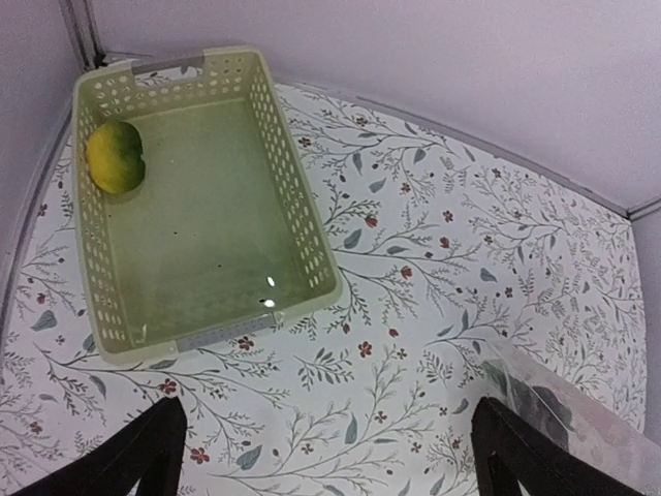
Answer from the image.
(1) Is the basket near <300, 196> to the gripper's left or to its right?
Solution: I'd say left.
(2) Report the distance the basket near <300, 196> lies ahead of the fingertips along the gripper's heading. (in centimeters)
Solution: 25.4 cm more.
